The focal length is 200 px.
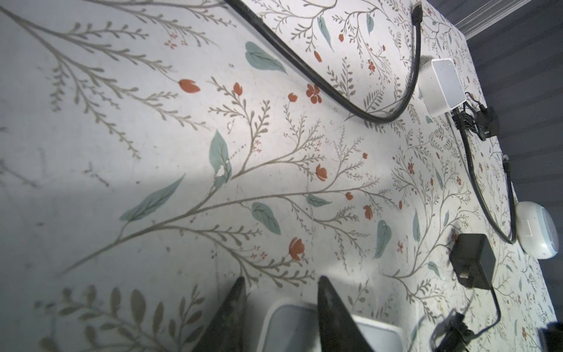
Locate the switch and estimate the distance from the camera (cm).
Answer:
(292, 326), 8.5 cm

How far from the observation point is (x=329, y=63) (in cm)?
17.6

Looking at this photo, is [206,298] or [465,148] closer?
[206,298]

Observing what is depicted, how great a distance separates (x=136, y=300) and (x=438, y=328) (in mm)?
247

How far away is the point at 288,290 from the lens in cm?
11.2

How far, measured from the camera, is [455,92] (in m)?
0.295

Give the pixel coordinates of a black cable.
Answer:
[338, 97]

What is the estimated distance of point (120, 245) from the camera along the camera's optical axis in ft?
0.255

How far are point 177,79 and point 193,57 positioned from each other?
0.056ft

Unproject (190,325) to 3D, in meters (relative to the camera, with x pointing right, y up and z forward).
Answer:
(-0.039, -0.060, 0.085)

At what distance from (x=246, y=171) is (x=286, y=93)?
0.064 metres

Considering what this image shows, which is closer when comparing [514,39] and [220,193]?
[220,193]

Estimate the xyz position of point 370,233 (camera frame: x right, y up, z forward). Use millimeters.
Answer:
(72, -44, 160)

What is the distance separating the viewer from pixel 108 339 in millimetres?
71

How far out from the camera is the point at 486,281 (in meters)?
0.208

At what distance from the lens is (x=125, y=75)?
0.296 feet

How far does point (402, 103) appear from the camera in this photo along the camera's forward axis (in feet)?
0.762

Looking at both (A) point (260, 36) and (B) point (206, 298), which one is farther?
(A) point (260, 36)

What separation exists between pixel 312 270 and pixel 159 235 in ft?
0.286
